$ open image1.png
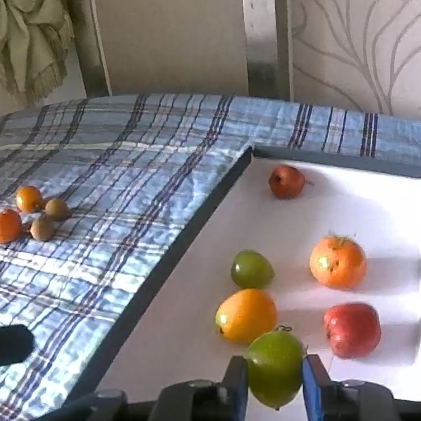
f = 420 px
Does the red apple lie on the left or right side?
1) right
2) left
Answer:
1) right
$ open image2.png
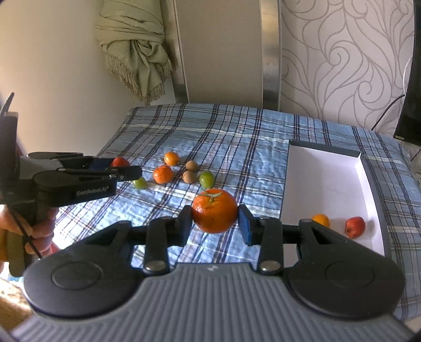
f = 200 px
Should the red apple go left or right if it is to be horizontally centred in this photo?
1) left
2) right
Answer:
1) left
